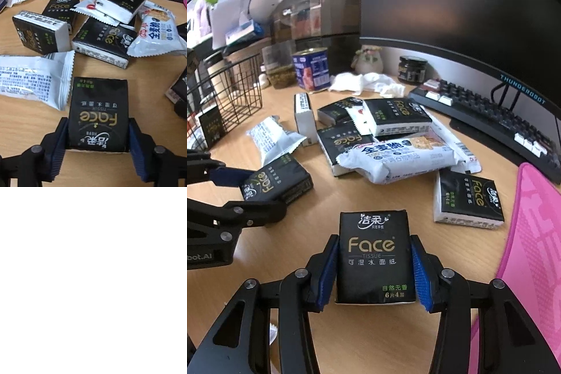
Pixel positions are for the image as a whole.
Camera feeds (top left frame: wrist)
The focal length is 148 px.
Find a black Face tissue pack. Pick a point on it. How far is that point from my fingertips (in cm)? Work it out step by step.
Where the fingertips would meet: at (96, 120), depth ≈ 13.1 cm
Black Face tissue pack: at (98, 116), depth ≈ 10.8 cm
Forward = object depth − fingertip depth = 10.8 − 13.1 = -2.3 cm
Right of the fingertips ≈ 0.2 cm
Down from the fingertips ≈ -1.0 cm
Straight-line distance = √(forward² + right² + down²) = √((-2.3)² + 0.2² + (-1.0)²) = 2.5 cm
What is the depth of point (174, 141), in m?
0.12
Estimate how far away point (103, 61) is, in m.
0.16
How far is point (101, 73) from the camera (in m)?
0.15
